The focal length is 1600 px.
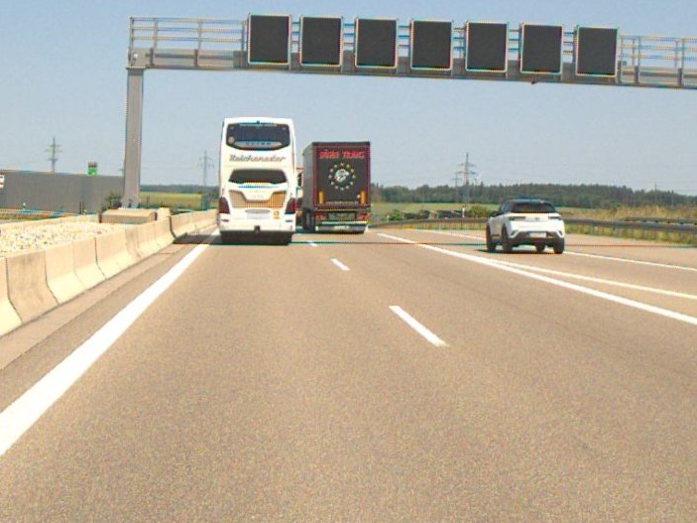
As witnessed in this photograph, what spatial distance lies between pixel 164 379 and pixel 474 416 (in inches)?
124

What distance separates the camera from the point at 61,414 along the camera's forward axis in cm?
1110

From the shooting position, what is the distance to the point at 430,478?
880cm

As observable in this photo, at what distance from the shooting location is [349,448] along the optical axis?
32.5 feet

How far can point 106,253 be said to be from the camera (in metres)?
31.0

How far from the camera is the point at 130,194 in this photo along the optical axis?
54044mm

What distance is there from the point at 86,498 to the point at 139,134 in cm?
4658

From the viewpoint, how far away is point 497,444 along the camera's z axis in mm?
10062

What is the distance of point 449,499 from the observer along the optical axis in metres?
8.23

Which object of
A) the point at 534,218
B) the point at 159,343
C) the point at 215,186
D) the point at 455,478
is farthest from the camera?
the point at 215,186

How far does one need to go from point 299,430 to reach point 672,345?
24.4ft

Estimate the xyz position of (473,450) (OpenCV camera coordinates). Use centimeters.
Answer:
(76, 110, 992)

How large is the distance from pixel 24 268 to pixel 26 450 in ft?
36.0

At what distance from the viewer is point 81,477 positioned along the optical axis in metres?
8.71

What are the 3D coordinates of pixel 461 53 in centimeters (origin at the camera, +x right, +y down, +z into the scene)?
(386, -681, 5478)

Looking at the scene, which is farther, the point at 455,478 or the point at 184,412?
the point at 184,412

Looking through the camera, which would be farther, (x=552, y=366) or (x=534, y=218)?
(x=534, y=218)

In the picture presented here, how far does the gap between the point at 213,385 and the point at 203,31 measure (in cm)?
4276

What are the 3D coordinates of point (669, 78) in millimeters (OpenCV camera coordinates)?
(10990, -5962, 54909)

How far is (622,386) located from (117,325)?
7430 millimetres

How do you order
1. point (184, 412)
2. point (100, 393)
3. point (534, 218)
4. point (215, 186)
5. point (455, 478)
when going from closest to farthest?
point (455, 478) < point (184, 412) < point (100, 393) < point (534, 218) < point (215, 186)

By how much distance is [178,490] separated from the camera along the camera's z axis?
836cm

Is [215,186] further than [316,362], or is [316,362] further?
[215,186]
